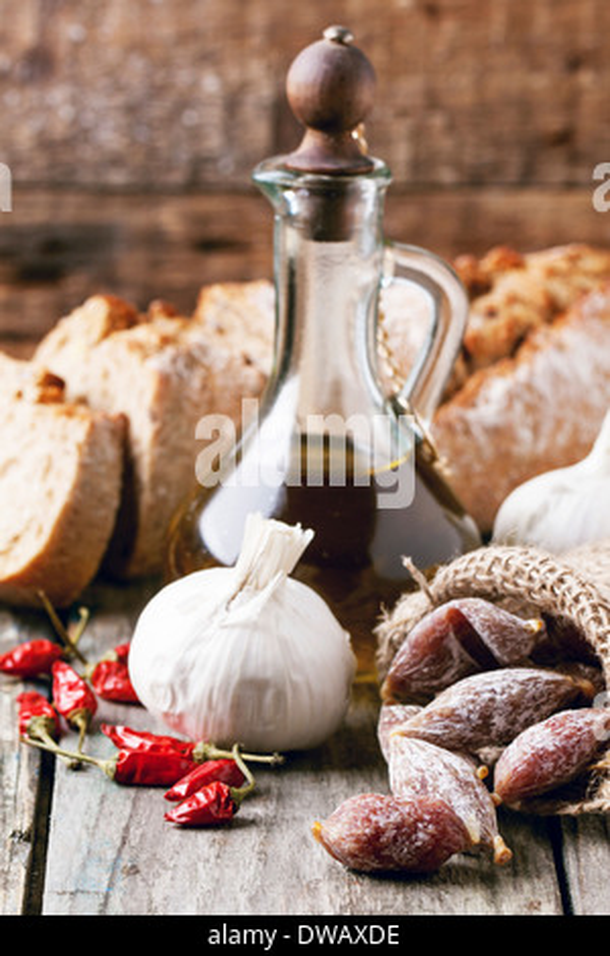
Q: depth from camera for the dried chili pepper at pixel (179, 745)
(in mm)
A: Approximately 557mm
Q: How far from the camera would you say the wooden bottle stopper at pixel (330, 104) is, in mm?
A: Approximately 584mm
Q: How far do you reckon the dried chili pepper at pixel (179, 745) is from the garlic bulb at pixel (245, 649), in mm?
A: Approximately 32mm
